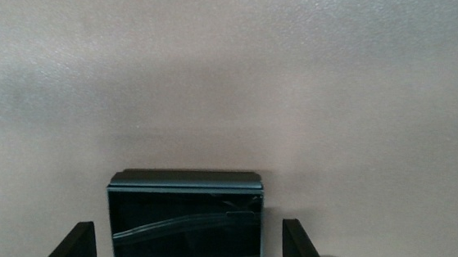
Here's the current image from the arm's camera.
Question: How much distance separates the camera from the phone at 185,241?
Answer: 5.7 in

